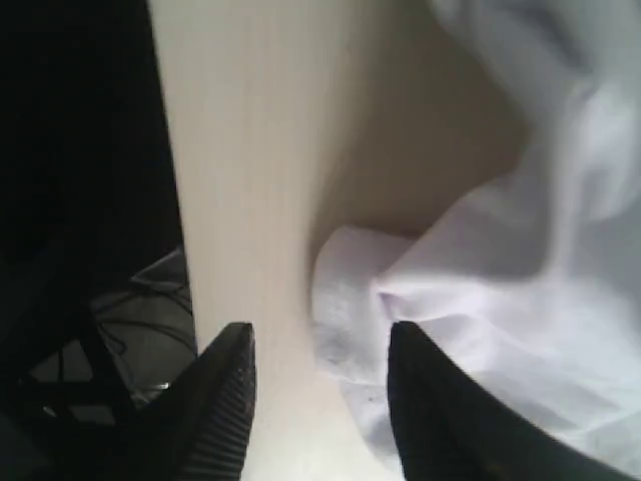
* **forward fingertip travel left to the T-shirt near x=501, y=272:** 0.082 m
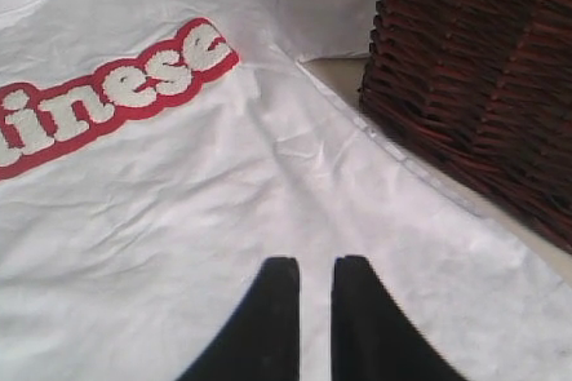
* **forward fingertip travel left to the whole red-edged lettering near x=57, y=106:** 0.381 m
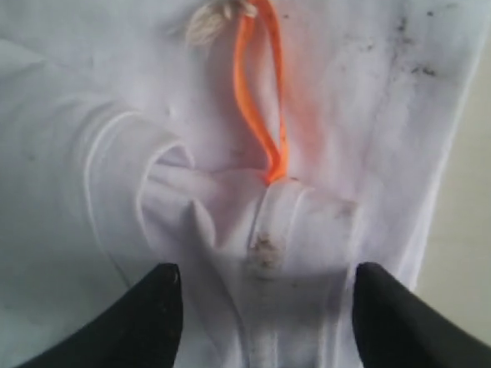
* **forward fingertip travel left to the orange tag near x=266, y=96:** 0.025 m
